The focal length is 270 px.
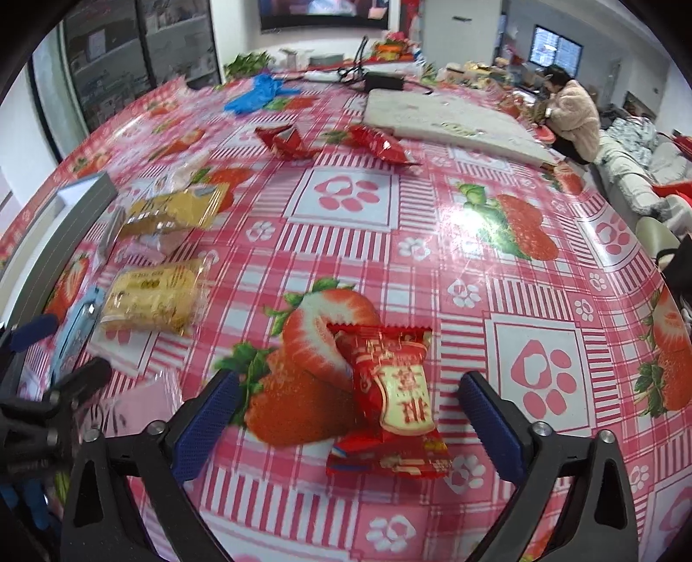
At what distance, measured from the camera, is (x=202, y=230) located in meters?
0.165

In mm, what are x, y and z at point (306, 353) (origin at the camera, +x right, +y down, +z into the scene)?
(-20, 27, 121)

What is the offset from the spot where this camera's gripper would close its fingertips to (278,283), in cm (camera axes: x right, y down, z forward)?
(-3.9, -4.3, 1.2)

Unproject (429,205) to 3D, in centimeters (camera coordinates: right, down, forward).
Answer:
(5.8, -6.5, 17.7)

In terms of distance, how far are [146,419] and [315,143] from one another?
263mm

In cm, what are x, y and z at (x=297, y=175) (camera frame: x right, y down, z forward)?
(-4.1, -9.7, 19.8)

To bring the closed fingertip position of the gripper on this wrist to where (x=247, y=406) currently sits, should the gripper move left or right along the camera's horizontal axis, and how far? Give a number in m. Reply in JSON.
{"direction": "left", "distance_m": 0.046}

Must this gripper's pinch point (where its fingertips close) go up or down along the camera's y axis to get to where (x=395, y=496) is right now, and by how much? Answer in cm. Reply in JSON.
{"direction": "down", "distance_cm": 4.5}

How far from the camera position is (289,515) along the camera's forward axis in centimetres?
8.0

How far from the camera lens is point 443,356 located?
119 millimetres

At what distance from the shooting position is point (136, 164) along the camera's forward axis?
9.83 inches

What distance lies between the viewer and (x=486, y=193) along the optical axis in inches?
7.53

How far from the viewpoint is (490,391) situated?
8.6 centimetres

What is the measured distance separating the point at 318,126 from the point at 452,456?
12.63 inches

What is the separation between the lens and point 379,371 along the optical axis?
3.54 inches

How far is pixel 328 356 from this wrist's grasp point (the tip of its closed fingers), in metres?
0.016

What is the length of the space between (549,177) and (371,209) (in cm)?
24.0

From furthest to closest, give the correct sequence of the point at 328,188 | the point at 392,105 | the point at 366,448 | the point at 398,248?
the point at 392,105
the point at 328,188
the point at 398,248
the point at 366,448

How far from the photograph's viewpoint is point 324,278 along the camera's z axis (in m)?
0.143

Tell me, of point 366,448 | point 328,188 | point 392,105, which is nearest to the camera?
point 366,448

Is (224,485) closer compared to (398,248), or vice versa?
(224,485)

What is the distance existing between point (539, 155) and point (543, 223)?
5.62 inches

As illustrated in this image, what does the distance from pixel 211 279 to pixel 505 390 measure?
0.171m

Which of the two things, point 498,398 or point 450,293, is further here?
point 450,293

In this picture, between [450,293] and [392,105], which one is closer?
[450,293]

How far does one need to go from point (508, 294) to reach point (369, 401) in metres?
0.109

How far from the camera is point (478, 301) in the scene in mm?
135
